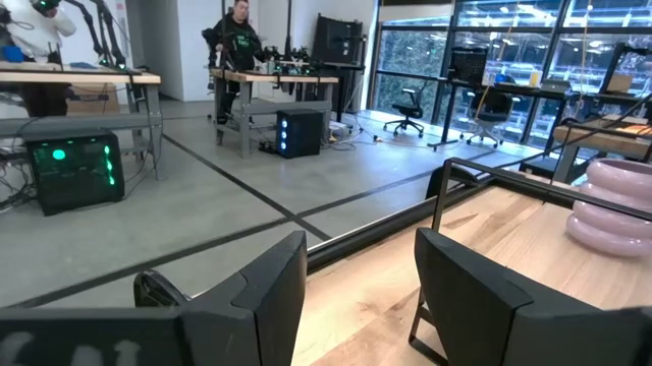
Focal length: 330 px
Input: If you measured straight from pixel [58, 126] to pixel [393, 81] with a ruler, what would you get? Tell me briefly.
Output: 3.80 m
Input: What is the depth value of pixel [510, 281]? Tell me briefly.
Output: 0.07 m or so.
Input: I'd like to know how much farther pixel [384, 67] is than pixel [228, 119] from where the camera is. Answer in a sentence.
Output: My estimate is 1.31 m.
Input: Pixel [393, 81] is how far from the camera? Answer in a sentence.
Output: Pixel [393, 81] sits about 4.54 m away.
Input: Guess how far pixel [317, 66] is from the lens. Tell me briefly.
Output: Maybe 3.18 m.
